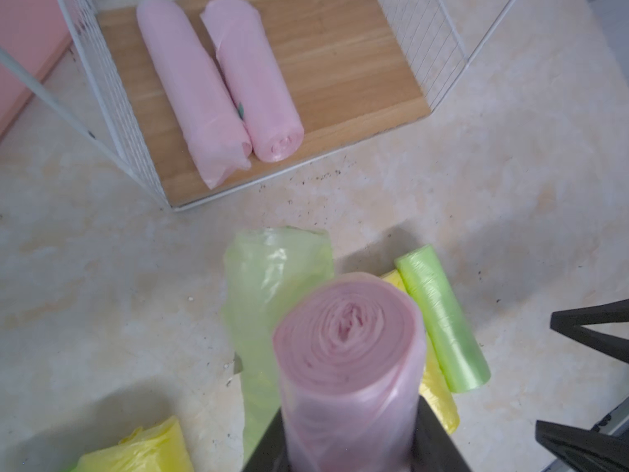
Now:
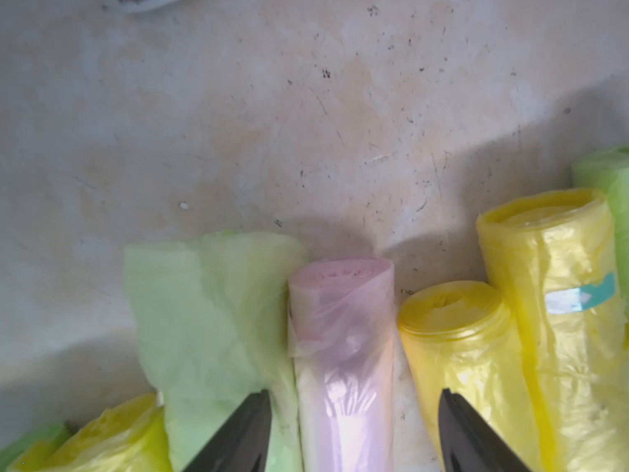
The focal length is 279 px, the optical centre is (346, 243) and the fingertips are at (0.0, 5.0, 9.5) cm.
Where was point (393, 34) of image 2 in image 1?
[300, 210]
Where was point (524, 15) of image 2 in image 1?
[360, 198]
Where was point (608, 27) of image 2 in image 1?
[399, 200]
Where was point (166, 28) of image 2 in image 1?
[191, 215]
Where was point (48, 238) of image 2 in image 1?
[106, 325]
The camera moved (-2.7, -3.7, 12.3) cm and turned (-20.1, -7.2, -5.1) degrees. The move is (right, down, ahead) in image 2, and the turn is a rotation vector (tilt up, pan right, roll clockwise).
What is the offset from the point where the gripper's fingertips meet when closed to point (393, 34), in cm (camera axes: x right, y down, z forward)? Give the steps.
Match in image 1: (300, 210)
Lens distortion: small, but non-square pixels can throw off triangulation
Depth by eye ≈ 12.7 cm
Right of the camera ≈ 2.1 cm
Down from the camera ≈ -8.9 cm
From the fingertips = (right, down, depth) − fingertips = (2.1, -8.9, 12.7) − (0.0, 5.0, 9.5) = (2.1, -13.9, 3.2) cm
Would closing now pinch that exact spot? no
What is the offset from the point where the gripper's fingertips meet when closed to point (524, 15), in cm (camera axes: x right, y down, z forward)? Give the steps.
Match in image 1: (360, 198)
Lens distortion: small
Corrected for the turn = (360, 198) rotated by (20.1, 7.2, 5.1) degrees = (410, 88)
Parallax in x = 410 − 524 = -114 px
Pixels from centre = 410 − 346 = 64 px
Depth = (focal length × move right − pixels from centre × move ahead) / parallax = (279 × (-2.7) − 64 × 12.3) / (-114) = (-753.3 − 787.2) / (-114) = -1540.5 / (-114) = 13.5 cm
Right of the camera ≈ 8.6 cm
Down from the camera ≈ -10.3 cm
From the fingertips = (right, down, depth) − fingertips = (8.6, -10.3, 13.5) − (0.0, 5.0, 9.5) = (8.6, -15.3, 4.0) cm
Would closing now pinch that exact spot? no
